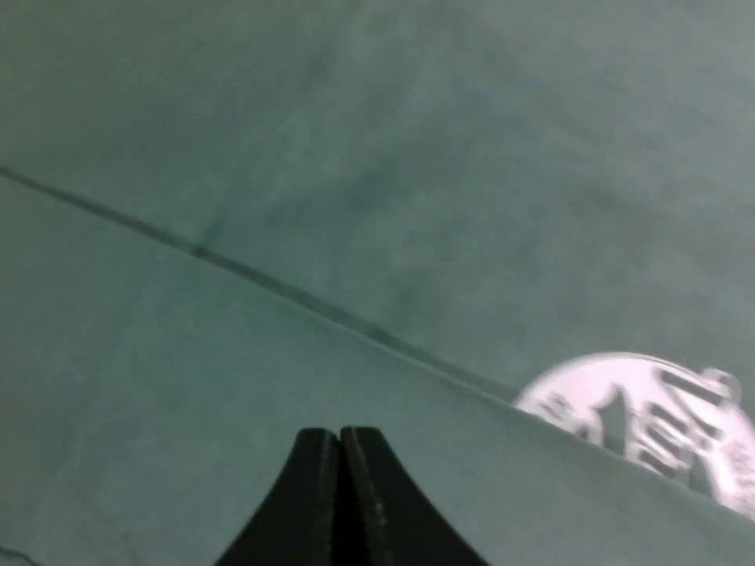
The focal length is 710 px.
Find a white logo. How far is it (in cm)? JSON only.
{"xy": [652, 409], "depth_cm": 21.8}
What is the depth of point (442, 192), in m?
0.231
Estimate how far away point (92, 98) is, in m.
0.239
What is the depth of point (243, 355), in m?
0.220
